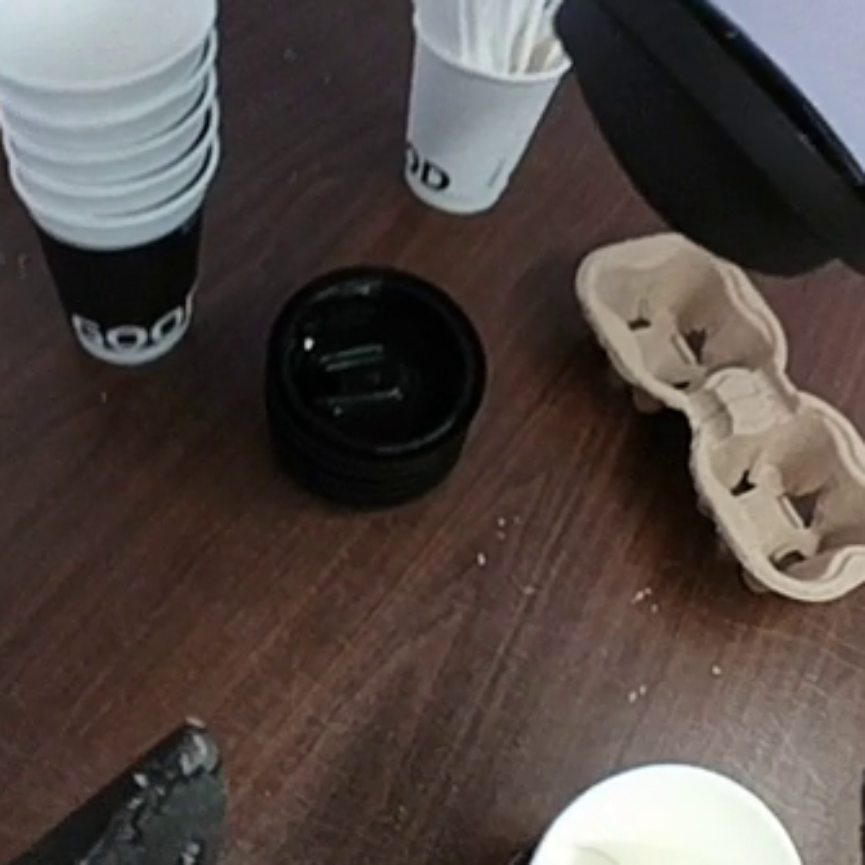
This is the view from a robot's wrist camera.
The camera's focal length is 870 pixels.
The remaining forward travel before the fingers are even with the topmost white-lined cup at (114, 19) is 25.8 cm.
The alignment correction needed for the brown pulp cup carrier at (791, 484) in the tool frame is 13.0 cm right and 16.7 cm down.
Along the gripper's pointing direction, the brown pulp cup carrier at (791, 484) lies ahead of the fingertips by 30.9 cm.
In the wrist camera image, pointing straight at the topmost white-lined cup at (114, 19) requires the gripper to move up.
